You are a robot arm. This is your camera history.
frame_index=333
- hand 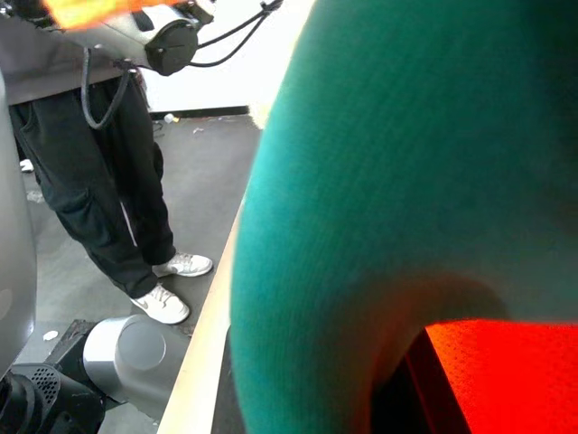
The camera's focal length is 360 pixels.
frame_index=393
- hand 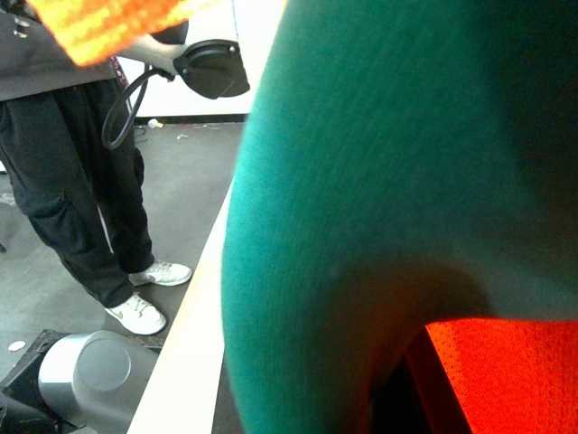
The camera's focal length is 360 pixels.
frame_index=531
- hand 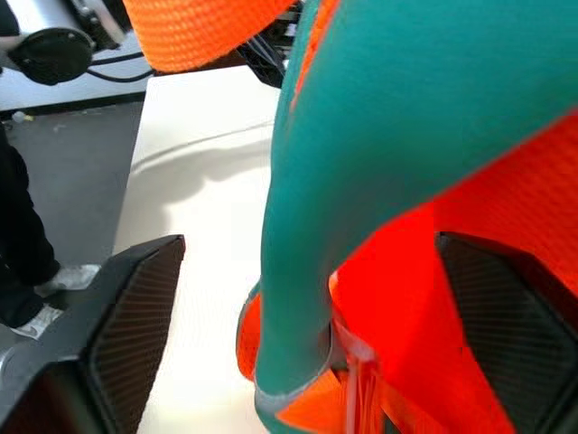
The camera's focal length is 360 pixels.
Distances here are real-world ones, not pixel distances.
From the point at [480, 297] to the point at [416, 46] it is 5.5 cm.
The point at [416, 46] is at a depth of 5.8 cm.
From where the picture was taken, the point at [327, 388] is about 11.0 cm away.
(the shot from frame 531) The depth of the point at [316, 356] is 10.3 cm.
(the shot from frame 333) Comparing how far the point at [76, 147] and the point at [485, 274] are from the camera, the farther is the point at [76, 147].
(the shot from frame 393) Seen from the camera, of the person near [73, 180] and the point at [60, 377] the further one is the person near [73, 180].
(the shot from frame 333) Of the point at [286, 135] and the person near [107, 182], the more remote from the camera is the person near [107, 182].
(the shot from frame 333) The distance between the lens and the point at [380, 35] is 4.3 cm.
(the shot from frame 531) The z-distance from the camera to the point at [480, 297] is 7.9 cm.
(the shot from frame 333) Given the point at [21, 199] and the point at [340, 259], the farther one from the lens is the point at [21, 199].
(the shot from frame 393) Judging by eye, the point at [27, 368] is 30.5 cm from the camera.
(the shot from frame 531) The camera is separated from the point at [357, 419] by 11.2 cm.
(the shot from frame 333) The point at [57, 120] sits 79.1 cm from the camera.
